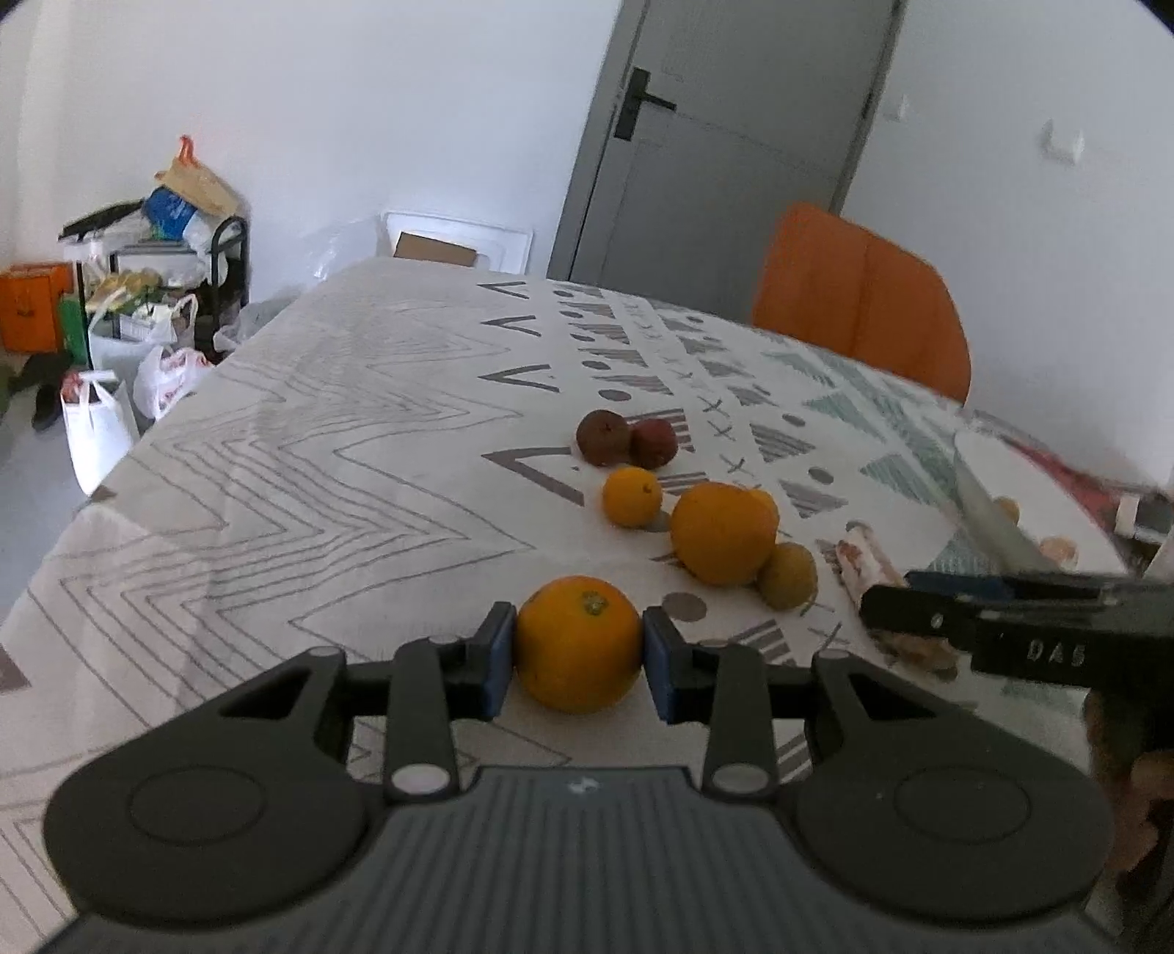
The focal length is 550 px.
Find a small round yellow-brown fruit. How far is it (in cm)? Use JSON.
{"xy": [789, 581], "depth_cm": 20.3}
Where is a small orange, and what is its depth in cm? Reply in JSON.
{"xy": [633, 494], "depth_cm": 21.8}
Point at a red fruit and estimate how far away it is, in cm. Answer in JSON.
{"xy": [654, 439], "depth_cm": 25.9}
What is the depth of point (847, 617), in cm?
21.4
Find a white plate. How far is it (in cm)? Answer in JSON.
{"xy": [988, 468], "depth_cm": 36.2}
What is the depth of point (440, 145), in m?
1.327
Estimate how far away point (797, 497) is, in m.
0.282
